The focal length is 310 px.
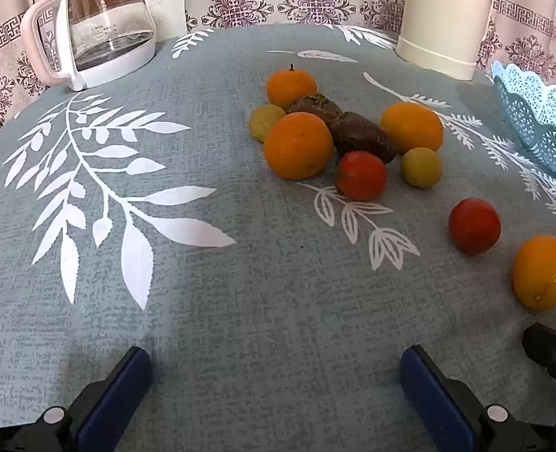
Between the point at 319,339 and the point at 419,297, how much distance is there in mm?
50

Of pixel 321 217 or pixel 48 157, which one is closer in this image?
pixel 321 217

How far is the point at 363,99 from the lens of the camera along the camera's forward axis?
25.2cm

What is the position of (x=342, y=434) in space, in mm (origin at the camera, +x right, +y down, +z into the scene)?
(23, 70, 85)

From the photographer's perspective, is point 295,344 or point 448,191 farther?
point 448,191

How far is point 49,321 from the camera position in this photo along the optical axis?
11.3 cm

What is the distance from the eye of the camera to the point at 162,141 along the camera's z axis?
210 millimetres

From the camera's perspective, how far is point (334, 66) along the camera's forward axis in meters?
0.31

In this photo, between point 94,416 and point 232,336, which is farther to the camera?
point 232,336

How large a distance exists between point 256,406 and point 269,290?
0.161ft

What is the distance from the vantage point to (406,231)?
0.490 feet

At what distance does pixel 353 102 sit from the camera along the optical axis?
24.7cm

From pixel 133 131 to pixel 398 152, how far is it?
0.676 ft

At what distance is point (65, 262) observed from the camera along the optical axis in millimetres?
138

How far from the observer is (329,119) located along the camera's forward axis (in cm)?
20.1

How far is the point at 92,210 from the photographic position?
6.48 inches

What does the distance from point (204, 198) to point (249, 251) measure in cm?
4.6

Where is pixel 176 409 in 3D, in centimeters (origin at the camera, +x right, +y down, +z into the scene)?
(-3.7, 6.5, 9.2)

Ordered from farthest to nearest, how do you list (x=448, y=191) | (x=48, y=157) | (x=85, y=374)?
(x=48, y=157)
(x=448, y=191)
(x=85, y=374)

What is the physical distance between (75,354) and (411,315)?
0.15 m

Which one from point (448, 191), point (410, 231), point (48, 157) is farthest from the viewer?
point (48, 157)

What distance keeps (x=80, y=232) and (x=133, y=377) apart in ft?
0.34

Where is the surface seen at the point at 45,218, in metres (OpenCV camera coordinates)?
(-0.155, -0.010, 0.162)
